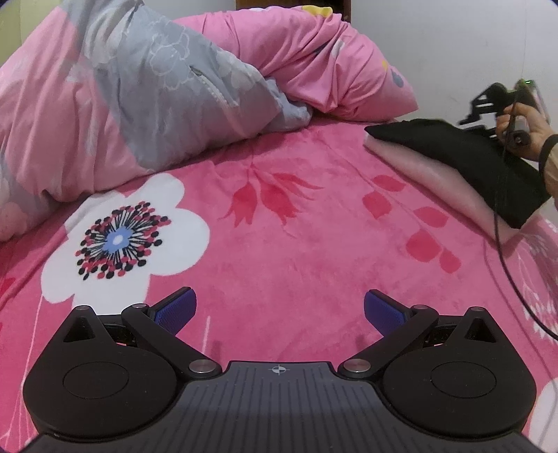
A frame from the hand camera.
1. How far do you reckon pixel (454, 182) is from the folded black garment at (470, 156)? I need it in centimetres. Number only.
6
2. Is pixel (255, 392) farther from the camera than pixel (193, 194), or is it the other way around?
pixel (193, 194)
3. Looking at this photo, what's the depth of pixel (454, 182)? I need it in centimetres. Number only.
27
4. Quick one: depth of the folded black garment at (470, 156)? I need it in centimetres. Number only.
28
